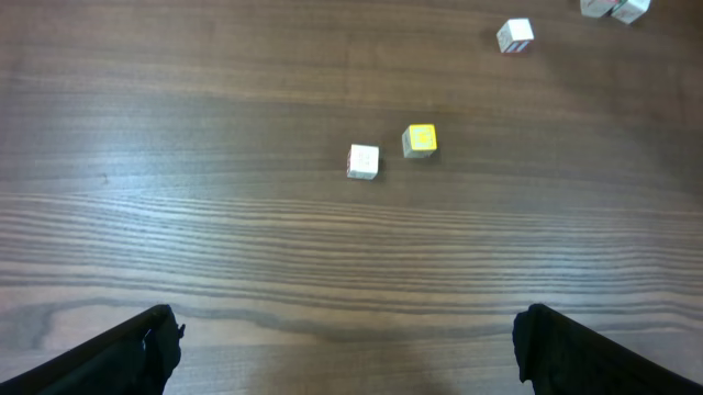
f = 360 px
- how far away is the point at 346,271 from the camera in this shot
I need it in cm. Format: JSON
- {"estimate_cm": 38.7}
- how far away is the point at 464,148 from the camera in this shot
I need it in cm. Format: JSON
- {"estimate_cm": 43.8}
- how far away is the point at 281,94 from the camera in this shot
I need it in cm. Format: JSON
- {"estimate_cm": 42.2}
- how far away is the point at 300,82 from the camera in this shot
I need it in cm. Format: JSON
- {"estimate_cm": 42.9}
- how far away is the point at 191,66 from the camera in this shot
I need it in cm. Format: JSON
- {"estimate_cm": 41.5}
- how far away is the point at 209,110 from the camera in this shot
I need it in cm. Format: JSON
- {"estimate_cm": 40.6}
